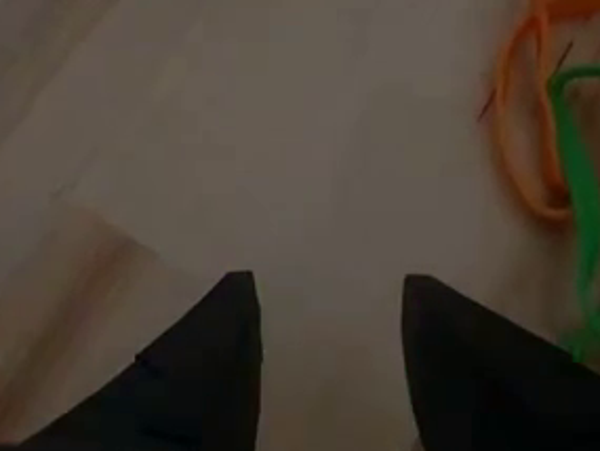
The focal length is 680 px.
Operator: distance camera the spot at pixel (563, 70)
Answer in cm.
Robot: about 16.2 centimetres
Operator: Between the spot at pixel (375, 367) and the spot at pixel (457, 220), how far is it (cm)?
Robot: about 3.8 centimetres
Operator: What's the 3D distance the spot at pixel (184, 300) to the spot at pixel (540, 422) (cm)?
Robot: about 9.5 centimetres
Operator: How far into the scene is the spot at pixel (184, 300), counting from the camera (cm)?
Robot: about 14.8 centimetres
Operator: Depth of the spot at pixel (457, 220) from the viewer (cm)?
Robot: about 15.4 centimetres
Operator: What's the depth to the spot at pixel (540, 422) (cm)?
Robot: about 6.5 centimetres
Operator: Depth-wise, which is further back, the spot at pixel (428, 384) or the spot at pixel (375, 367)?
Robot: the spot at pixel (375, 367)
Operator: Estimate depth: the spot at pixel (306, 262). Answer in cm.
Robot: about 15.1 centimetres
